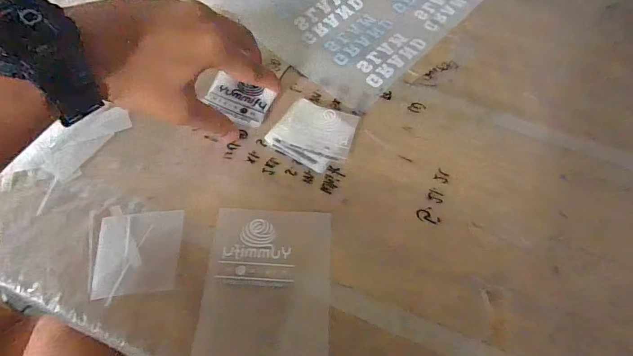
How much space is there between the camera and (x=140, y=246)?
24.9cm

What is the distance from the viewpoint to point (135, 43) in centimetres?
21.1

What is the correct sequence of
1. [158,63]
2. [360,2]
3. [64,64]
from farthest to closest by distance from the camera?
1. [360,2]
2. [158,63]
3. [64,64]

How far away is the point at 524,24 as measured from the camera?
1.302 ft

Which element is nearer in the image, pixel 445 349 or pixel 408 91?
pixel 445 349

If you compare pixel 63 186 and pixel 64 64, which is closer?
pixel 64 64

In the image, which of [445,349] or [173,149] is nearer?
[445,349]

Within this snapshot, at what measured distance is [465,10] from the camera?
394 millimetres

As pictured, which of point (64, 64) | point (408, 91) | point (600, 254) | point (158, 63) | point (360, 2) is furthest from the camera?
point (360, 2)

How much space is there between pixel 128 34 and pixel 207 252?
14.6 centimetres

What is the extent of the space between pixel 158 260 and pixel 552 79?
0.385 m

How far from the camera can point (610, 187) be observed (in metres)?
0.287

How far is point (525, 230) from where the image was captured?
0.894 ft

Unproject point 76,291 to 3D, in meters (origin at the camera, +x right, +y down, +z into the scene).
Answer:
(-0.156, 0.074, 0.232)

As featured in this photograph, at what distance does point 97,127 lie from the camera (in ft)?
0.984

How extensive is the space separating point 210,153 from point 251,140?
0.118 feet

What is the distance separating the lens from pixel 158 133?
306mm

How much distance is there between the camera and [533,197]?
0.287 metres

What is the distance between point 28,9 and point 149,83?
66mm

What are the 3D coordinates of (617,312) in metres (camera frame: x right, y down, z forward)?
(0.206, 0.092, 0.243)

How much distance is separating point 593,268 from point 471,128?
13.8 centimetres

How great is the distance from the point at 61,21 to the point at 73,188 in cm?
13.5

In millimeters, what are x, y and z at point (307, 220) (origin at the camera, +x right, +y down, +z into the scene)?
(-7, 32, 267)
